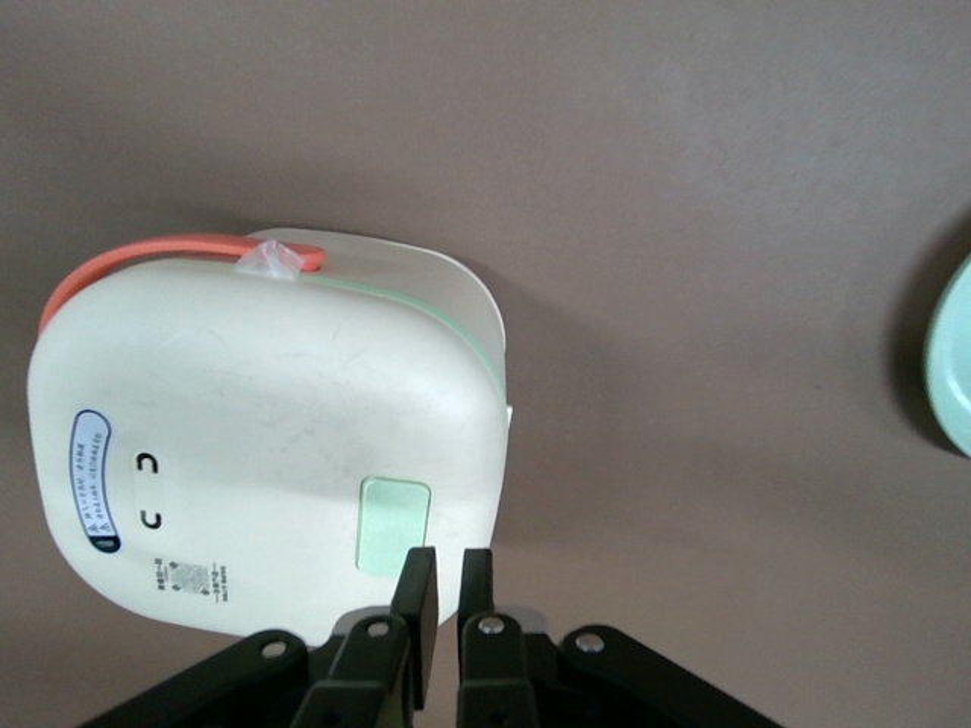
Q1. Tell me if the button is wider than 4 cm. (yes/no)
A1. No

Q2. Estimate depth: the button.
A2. Looks like 22.0 cm.

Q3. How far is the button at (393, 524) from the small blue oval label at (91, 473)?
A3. It comes to 11.5 cm.

